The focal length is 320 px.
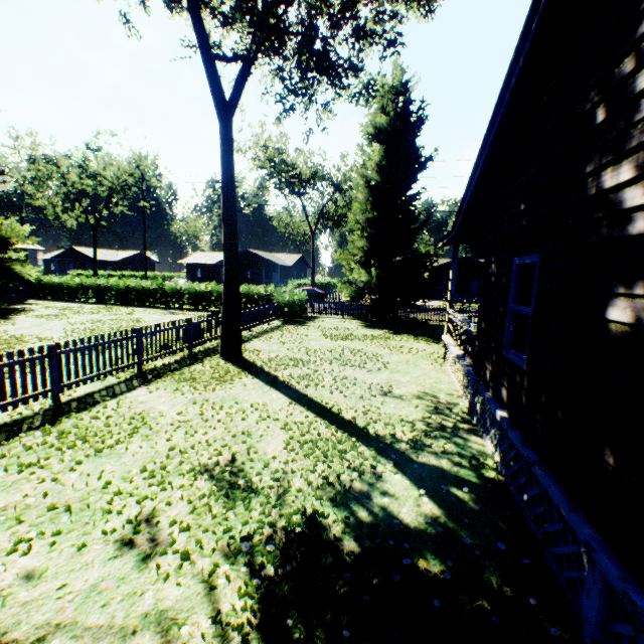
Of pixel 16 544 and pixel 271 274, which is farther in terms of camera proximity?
pixel 271 274

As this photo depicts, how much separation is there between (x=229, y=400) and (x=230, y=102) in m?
9.94

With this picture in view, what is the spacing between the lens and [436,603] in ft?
10.3

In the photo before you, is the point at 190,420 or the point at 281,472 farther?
the point at 190,420

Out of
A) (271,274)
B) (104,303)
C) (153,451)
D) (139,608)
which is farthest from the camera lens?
(271,274)

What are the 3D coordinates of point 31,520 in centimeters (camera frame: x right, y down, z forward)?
(-362, 248, 402)

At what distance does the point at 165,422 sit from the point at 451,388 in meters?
7.57

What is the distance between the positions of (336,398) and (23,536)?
6.01 m

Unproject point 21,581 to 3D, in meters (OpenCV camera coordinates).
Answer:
(-3.03, 2.61, 3.25)

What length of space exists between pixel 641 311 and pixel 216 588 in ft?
14.8

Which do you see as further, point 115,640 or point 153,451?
point 153,451

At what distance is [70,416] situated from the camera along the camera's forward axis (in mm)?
6789

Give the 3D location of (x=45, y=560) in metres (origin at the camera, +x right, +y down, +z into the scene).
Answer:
(-2.98, 2.58, 3.48)

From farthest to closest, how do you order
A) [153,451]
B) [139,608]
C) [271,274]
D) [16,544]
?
1. [271,274]
2. [153,451]
3. [16,544]
4. [139,608]

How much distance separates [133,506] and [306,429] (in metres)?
3.23

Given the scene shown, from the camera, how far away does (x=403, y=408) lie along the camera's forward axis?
7.93m

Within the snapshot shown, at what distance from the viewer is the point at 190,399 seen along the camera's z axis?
793 centimetres

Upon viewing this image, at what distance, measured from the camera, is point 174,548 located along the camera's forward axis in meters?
3.69

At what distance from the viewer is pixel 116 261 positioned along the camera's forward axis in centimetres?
6500

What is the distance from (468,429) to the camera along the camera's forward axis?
22.4 feet

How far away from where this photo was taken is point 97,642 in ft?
8.99

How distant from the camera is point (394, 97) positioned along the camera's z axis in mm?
20797

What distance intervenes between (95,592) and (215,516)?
1.33 m
